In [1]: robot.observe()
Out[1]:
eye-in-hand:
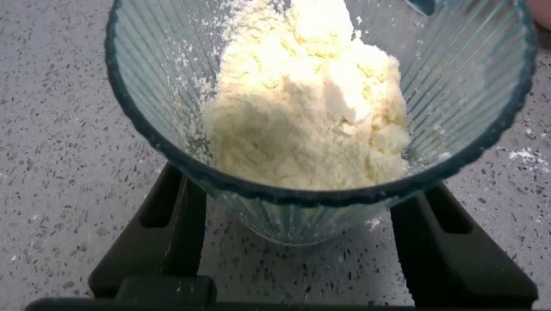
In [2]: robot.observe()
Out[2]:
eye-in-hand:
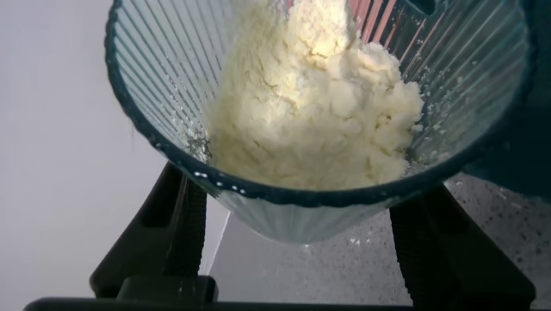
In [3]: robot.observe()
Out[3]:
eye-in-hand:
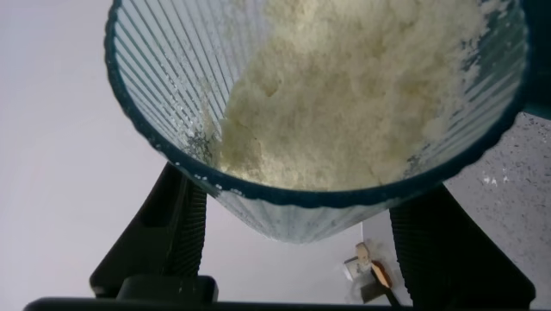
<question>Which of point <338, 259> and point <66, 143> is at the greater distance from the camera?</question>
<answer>Point <338, 259> is more distant.</answer>
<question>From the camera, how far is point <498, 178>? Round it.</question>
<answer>Roughly 11 inches from the viewpoint.</answer>
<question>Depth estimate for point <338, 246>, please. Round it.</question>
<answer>44 inches or so.</answer>
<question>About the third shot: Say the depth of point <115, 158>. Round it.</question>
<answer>23 inches, roughly.</answer>
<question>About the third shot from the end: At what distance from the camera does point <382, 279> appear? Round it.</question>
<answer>I'd say 5 inches.</answer>
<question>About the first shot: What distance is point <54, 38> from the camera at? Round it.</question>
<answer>The depth is 9 inches.</answer>
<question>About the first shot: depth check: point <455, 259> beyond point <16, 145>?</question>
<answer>Nope</answer>
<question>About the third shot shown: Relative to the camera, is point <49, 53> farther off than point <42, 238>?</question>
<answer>Nope</answer>
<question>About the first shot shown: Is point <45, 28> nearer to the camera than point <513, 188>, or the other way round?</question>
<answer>point <513, 188></answer>
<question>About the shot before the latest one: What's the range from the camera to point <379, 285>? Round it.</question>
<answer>Depth: 12 inches.</answer>
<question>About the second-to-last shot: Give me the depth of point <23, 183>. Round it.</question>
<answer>Looks like 20 inches.</answer>
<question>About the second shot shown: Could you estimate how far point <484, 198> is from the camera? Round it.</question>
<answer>The depth is 8 inches.</answer>
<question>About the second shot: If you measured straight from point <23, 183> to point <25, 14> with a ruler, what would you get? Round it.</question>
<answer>Estimated: 12 inches.</answer>
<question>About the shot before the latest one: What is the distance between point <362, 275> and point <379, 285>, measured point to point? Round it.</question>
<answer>Approximately 1 inch.</answer>
